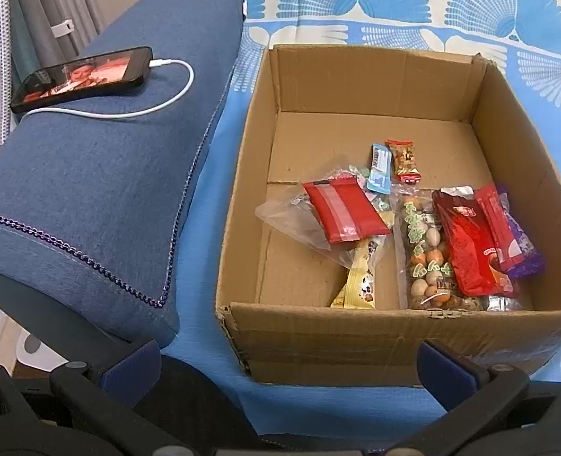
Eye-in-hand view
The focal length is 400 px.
the snacks @ (414, 231) or the cardboard box @ (387, 343) farther away: snacks
measured depth of the spot at pixel (304, 406) (mm): 321
farther target (the spot at pixel (397, 266), the spot at pixel (419, 36)): spot at pixel (419, 36)
